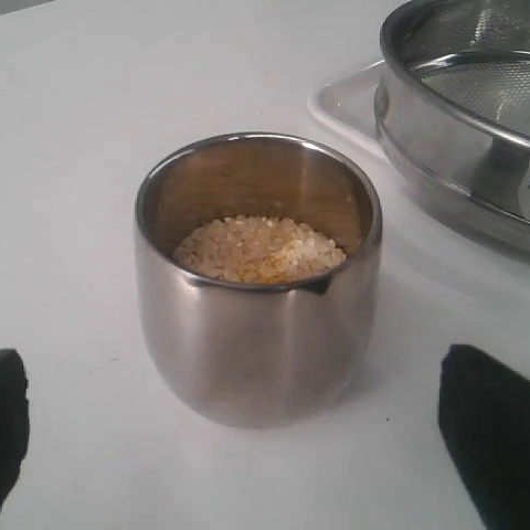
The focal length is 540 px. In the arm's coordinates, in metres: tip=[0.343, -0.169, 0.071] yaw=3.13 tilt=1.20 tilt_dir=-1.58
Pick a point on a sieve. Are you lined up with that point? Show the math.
Sieve: at (478, 94)
Where the gripper would land if it went straight down: (233, 512)
Offset right in the picture ≈ 0.146 m
Offset up in the picture ≈ 0.229 m
Picture right, in the arm's axes = (cos(yaw), sin(yaw)) = (cos(3.13), sin(3.13)) = (-1.000, 0.012)
Picture up, in the arm's axes = (-sin(yaw), cos(yaw)) = (-0.012, -1.000)
Move = offset right × picture right + offset up × picture up = 0.146 × (-1.000, 0.012) + 0.229 × (-0.012, -1.000) = (-0.149, -0.227) m
Goal = tip + move = (0.343, -0.169) + (-0.149, -0.227) = (0.194, -0.396) m
Length of the move = √((-0.149)² + (-0.227)²) = 0.272 m
Lined up (within 0.02 m)? 0.272 ≥ 0.02, so no
